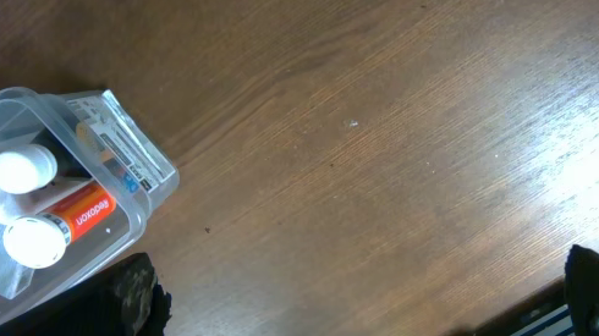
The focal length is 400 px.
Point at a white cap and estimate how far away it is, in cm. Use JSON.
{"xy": [23, 168], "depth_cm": 25.2}
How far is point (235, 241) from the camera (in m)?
0.391
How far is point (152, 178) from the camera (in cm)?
32.6
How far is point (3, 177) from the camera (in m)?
0.254
